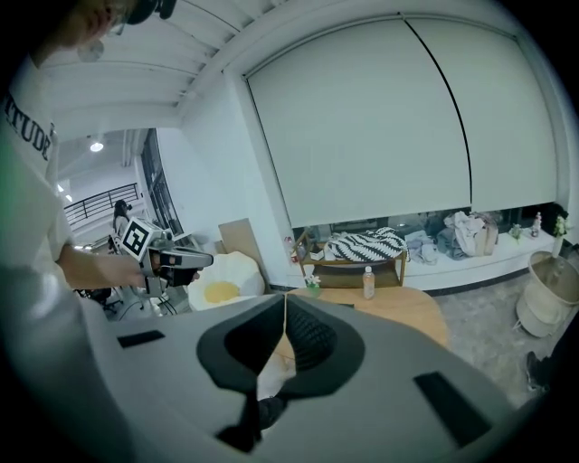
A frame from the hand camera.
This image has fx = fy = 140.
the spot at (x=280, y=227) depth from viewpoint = 54.1 in
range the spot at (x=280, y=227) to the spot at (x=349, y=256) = 30.4 in
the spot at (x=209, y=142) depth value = 53.3 in
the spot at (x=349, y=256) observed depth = 29.8 in
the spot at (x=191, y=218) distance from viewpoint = 84.8 in
